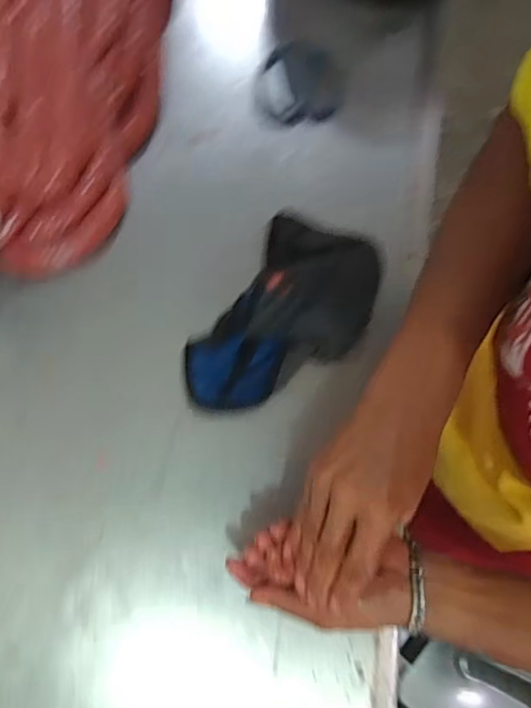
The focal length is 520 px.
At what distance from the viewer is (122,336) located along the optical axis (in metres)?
0.539

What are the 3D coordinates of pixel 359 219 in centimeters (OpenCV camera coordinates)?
(8.7, -13.1, 58.5)

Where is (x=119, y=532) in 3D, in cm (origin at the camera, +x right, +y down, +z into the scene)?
(-15.1, 18.4, 47.9)

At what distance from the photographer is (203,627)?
458 mm

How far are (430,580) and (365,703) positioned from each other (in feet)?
0.522

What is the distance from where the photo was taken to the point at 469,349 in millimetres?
379

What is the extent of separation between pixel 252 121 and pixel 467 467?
17.23 inches

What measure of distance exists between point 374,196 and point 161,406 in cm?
31.6

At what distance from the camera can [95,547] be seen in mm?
471

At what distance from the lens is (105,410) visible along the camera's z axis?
517 millimetres

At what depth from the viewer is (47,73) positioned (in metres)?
0.506

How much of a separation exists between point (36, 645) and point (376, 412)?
371mm

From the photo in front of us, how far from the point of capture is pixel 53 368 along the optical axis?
518mm

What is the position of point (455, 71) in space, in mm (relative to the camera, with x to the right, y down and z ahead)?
(484, -742, 1607)

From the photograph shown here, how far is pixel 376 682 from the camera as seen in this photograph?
0.437m

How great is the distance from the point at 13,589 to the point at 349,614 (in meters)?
0.310

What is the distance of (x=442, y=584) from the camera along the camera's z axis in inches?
14.53
